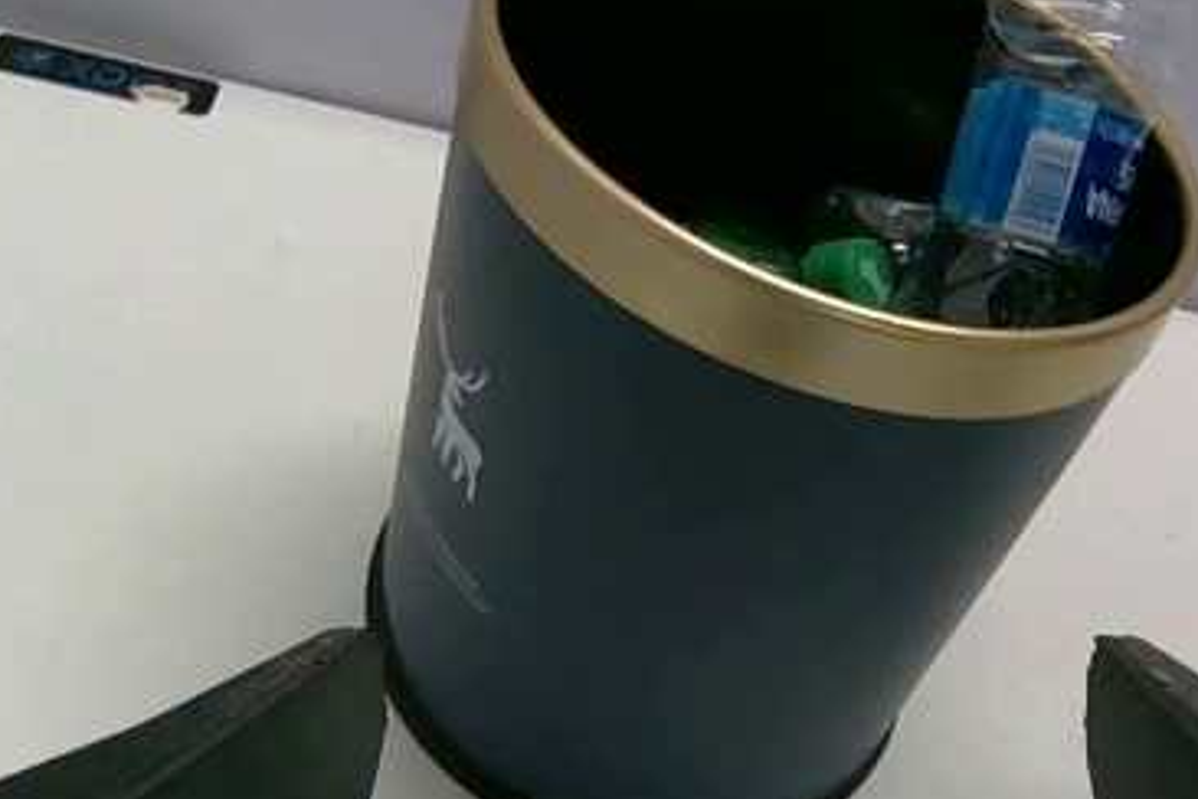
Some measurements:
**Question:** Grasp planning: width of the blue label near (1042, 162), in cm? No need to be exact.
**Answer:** That'd be about 6 cm.

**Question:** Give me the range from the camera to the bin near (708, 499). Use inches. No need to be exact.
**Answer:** Its depth is about 13 in.

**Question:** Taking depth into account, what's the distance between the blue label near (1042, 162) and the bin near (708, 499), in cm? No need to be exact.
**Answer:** It comes to 15 cm.

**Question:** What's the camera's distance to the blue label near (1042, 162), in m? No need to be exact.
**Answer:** The depth is 0.38 m.

